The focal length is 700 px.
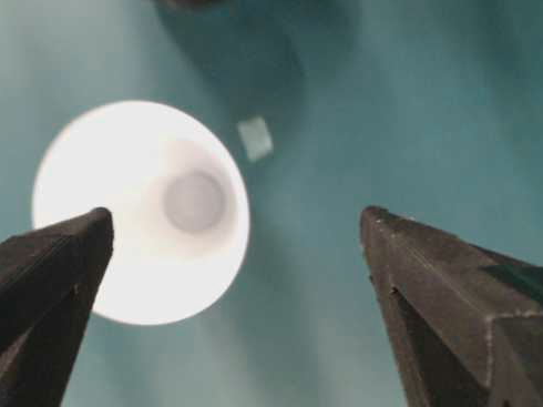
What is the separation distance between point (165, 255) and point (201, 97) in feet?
0.24

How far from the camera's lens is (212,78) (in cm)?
31.3

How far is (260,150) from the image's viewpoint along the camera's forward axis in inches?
12.20

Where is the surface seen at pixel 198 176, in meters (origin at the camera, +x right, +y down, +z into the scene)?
(-0.032, -0.012, 0.312)

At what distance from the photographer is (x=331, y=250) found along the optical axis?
30.6 centimetres

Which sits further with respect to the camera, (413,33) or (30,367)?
(413,33)

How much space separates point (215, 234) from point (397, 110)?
0.10m

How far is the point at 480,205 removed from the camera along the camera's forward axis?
29.7 cm

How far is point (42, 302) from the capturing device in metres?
0.09

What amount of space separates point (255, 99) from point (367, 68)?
0.05 m

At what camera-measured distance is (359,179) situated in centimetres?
30.4

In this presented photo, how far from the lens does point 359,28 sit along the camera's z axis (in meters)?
0.30

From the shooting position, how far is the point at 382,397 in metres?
0.31

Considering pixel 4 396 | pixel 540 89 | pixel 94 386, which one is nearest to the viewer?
pixel 4 396

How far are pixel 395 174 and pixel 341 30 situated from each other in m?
0.07

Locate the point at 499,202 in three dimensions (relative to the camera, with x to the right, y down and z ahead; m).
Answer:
(0.097, 0.000, 0.296)

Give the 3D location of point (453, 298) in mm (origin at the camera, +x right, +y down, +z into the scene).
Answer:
(21, 11, 78)

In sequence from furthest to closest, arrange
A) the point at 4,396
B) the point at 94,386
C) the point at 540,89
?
the point at 94,386
the point at 540,89
the point at 4,396

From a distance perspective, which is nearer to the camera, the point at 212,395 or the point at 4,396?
the point at 4,396

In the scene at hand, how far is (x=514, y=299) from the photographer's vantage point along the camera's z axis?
73 mm

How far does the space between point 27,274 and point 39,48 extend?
0.27 m

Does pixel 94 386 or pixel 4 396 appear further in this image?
pixel 94 386

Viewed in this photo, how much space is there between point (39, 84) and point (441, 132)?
0.18 metres
